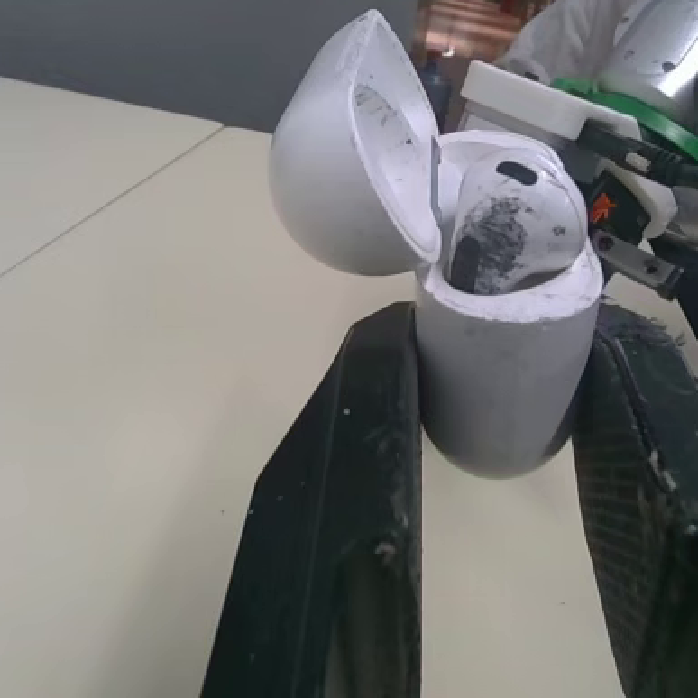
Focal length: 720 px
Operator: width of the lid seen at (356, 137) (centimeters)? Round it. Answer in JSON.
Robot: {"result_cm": 2}
